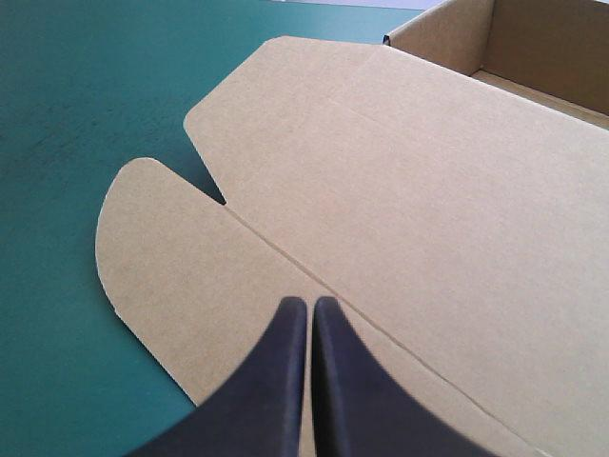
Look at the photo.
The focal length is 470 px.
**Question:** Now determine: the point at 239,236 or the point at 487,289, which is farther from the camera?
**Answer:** the point at 239,236

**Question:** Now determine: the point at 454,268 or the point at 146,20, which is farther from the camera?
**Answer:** the point at 146,20

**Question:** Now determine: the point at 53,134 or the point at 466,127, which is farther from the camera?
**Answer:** the point at 53,134

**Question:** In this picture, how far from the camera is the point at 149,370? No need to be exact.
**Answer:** around 28 cm

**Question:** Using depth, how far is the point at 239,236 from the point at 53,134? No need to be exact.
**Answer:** around 26 cm

